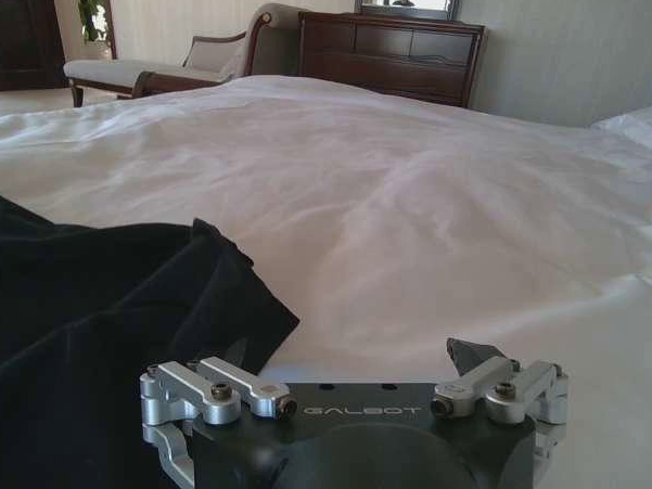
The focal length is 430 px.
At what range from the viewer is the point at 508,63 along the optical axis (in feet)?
9.188

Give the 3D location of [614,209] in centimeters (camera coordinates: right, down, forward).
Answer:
(33.2, -4.0, 48.5)

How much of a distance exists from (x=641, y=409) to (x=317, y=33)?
291.1 cm

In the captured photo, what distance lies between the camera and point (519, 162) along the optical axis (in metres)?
0.598

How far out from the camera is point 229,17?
11.282ft

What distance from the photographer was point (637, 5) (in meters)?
2.442

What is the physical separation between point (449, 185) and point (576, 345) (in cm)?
26.2

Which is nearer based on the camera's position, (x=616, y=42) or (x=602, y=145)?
(x=602, y=145)

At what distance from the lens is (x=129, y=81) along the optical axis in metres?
3.165

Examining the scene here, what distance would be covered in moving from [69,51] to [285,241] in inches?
206.59

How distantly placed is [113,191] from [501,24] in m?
2.994

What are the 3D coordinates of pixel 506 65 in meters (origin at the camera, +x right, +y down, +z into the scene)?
(1.192, -1.186, 2.806)

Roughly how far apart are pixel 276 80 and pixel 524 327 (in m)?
1.142

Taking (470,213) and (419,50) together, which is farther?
(419,50)

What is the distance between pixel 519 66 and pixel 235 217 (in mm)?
2972

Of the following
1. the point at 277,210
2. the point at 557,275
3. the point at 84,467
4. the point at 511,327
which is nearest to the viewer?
the point at 84,467

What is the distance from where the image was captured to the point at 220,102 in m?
0.874

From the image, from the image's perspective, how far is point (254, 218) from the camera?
15.51 inches

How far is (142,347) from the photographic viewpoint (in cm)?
21.6

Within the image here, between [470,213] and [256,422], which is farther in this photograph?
[470,213]

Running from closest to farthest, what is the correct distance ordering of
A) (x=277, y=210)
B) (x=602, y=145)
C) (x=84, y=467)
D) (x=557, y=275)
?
(x=84, y=467)
(x=557, y=275)
(x=277, y=210)
(x=602, y=145)

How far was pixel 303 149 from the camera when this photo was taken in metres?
0.625

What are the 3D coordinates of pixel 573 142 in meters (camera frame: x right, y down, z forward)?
(0.503, -0.208, 0.860)
